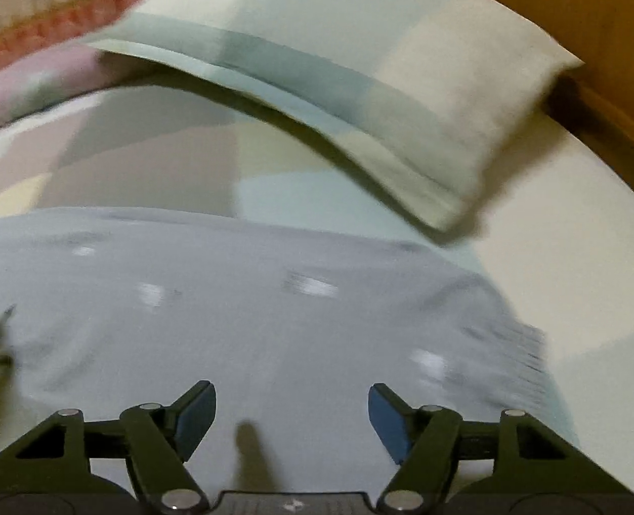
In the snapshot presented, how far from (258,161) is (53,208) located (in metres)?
0.216

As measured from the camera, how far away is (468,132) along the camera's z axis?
0.258 m

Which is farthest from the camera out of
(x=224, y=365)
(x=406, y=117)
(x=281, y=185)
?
(x=281, y=185)

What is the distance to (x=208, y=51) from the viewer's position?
42.1cm

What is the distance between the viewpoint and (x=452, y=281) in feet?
0.769

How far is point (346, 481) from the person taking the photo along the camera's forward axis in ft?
0.487

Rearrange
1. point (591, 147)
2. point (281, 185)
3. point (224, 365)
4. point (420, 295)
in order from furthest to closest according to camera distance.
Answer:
point (591, 147)
point (281, 185)
point (420, 295)
point (224, 365)

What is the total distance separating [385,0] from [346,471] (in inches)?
15.14

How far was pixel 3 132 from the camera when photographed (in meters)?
0.540

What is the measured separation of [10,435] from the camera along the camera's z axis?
15.7 centimetres

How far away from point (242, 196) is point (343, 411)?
20.2 cm

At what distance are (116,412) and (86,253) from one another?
152mm

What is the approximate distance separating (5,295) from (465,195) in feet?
1.233

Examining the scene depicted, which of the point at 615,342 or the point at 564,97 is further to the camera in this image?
the point at 564,97

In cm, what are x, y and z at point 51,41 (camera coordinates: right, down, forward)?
(-149.7, -133.6, 152.3)

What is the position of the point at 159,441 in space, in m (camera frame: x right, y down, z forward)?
(-0.036, 0.042, 0.074)

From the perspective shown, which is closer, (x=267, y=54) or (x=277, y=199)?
(x=277, y=199)

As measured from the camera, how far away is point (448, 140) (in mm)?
256

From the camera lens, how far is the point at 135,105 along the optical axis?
0.495m

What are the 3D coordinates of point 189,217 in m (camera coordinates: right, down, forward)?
(-0.102, -0.034, 0.292)

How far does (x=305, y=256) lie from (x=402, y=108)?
0.138 metres

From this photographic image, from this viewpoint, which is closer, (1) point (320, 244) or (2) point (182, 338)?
(2) point (182, 338)

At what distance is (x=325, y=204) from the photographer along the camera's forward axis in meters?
0.301
